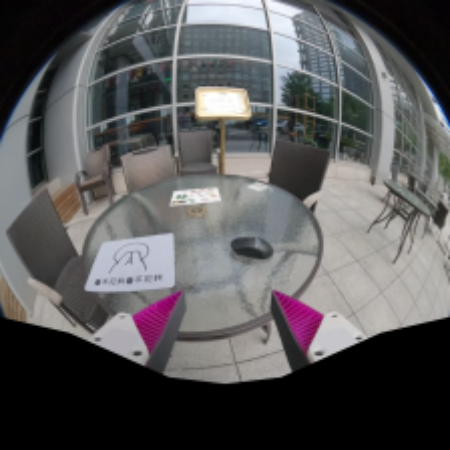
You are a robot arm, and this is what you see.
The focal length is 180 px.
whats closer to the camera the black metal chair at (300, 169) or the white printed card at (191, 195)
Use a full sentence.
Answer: Comparing how far the black metal chair at (300, 169) and the white printed card at (191, 195) are from the camera, the nearer is the white printed card.
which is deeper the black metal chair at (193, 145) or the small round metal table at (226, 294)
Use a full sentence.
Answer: As for the black metal chair at (193, 145) and the small round metal table at (226, 294), the farther away is the black metal chair.
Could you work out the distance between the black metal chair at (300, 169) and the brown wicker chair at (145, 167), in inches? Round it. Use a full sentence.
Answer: The distance of the black metal chair at (300, 169) from the brown wicker chair at (145, 167) is about 53 inches.
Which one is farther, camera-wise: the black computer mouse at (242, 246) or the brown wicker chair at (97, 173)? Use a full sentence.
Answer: Checking the black computer mouse at (242, 246) against the brown wicker chair at (97, 173), the farther from the camera turns out to be the brown wicker chair.
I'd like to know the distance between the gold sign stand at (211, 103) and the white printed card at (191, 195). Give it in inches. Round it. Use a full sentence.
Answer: A straight line from the gold sign stand at (211, 103) to the white printed card at (191, 195) would be 34 inches long.
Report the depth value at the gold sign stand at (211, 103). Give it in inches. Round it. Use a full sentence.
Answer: The range from the camera to the gold sign stand at (211, 103) is 44 inches.
